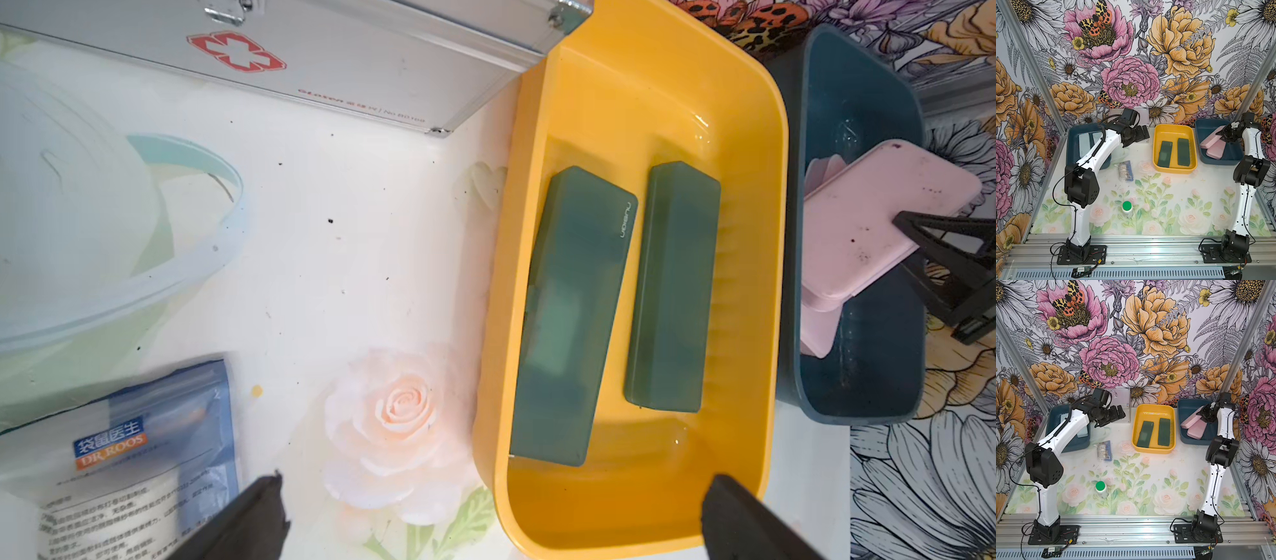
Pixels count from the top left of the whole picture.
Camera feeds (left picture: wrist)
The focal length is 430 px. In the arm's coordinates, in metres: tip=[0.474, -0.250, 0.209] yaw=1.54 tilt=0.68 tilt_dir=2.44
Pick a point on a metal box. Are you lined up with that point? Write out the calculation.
Metal box: pixel (363, 17)
Where the gripper would land, going straight down: (356, 357)
Gap right in the picture ~ -0.014 m
Gap up in the picture ~ 0.145 m
Picture right, in the arm's axes = (cos(yaw), sin(yaw)) = (cos(1.54), sin(1.54)) = (0.031, 1.000)
Picture up, in the arm's axes = (-sin(yaw), cos(yaw)) = (-1.000, 0.031)
Move = gap right * picture right + gap up * picture up = -0.014 * (0.031, 1.000) + 0.145 * (-1.000, 0.031) = (-0.145, -0.010) m
Target = tip + move = (0.474, -0.250) + (-0.145, -0.010) = (0.329, -0.260) m
Length of the move = sqrt((-0.145)**2 + (-0.010)**2) = 0.145 m
Lined up (within 0.02 m)? 0.145 >= 0.02, so no
